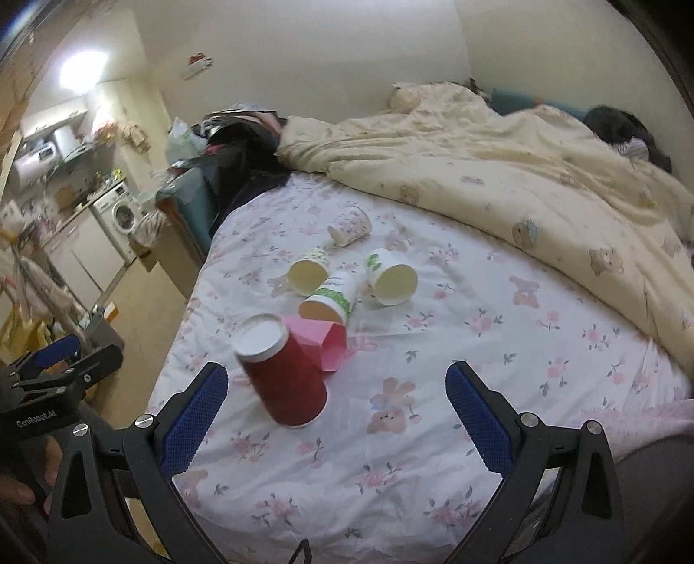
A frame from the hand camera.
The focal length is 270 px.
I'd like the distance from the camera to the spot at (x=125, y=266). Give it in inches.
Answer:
The range from the camera to the spot at (x=125, y=266) is 84.5 in.
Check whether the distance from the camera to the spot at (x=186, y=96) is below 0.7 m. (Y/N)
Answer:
N
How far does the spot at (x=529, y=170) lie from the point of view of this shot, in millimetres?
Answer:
The estimated depth of the spot at (x=529, y=170) from the camera is 471 mm.
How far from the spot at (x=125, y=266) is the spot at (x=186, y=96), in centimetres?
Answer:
Going straight from the spot at (x=186, y=96) to the spot at (x=125, y=266) covers 184.9 cm.
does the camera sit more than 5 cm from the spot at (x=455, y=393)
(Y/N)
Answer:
Y
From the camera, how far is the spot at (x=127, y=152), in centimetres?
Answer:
From where the picture was taken, the spot at (x=127, y=152) is about 202.7 cm away.
